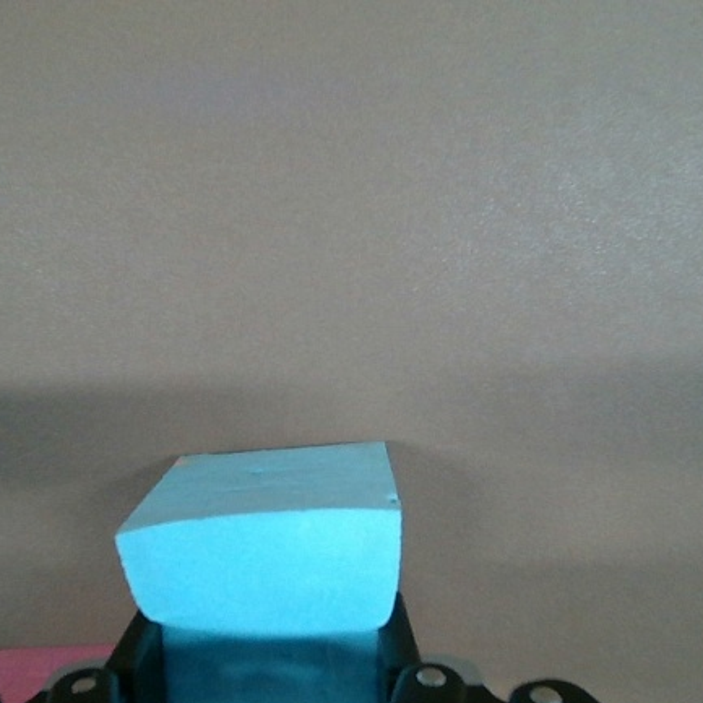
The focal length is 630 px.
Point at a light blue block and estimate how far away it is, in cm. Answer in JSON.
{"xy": [276, 543], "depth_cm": 12.9}
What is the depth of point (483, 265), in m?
0.19
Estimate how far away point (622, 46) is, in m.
0.18
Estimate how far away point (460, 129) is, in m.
0.18
